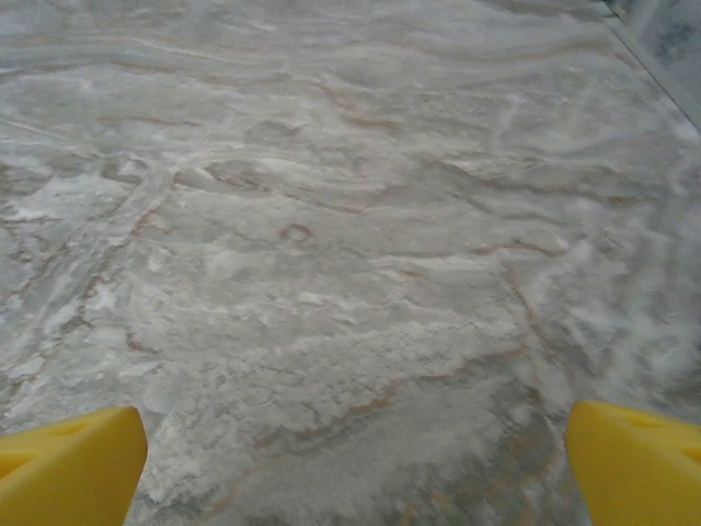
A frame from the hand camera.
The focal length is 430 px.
### How far off is pixel (174, 293) from whoever took this picture?
A. 104 mm
B. 182 mm
C. 60 mm
D. 316 mm
B

### How far off is pixel (556, 153) from whoever took this picture?
A. 233 mm
B. 360 mm
A

### How far off is pixel (590, 429) from whoever took this picture?
A. 54 mm
B. 86 mm
C. 34 mm
D. 137 mm
B

